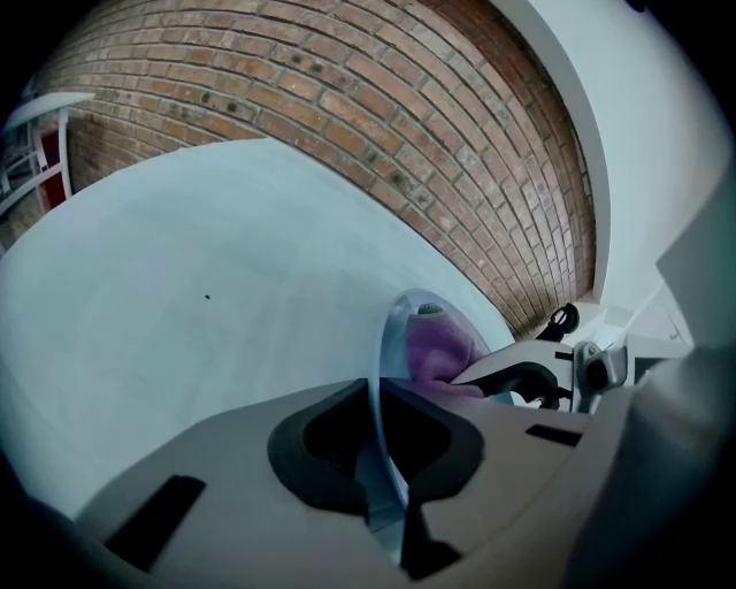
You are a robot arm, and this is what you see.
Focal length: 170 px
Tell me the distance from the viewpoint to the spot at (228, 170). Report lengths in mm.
Depth: 153 millimeters.
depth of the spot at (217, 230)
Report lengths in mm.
That's 110 millimeters.
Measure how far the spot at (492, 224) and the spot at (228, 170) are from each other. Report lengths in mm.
approx 701 millimeters
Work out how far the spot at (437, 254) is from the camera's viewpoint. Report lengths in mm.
518 millimeters.
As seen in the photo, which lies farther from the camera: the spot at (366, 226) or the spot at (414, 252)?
The spot at (414, 252), by depth.
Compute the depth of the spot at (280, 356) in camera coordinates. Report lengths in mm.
Looks like 97 millimeters.
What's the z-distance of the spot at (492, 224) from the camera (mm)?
Roughly 503 millimeters.
